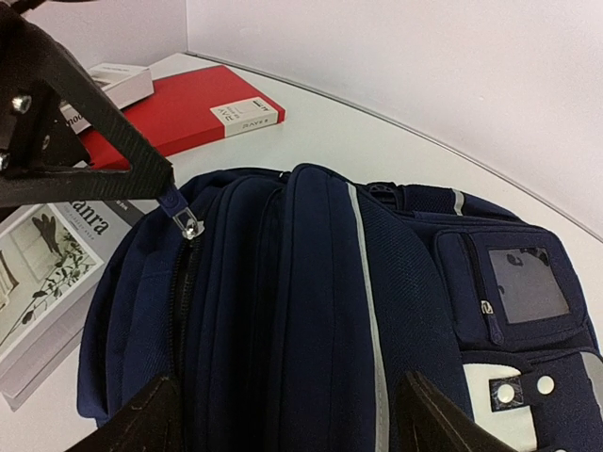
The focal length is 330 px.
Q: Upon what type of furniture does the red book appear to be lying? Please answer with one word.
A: Table
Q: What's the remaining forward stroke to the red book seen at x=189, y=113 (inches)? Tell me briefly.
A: 15.4 inches more.
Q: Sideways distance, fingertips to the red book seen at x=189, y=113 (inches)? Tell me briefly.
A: About 5.9 inches left, I think.
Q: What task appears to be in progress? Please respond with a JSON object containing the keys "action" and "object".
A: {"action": "pulling a zipper", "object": "navy blue fabric bag"}
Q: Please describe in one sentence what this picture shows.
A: A black gripper holds the zipper pull of a navy blue fabric bag lying on a white surface, with a red book and other books beside it.
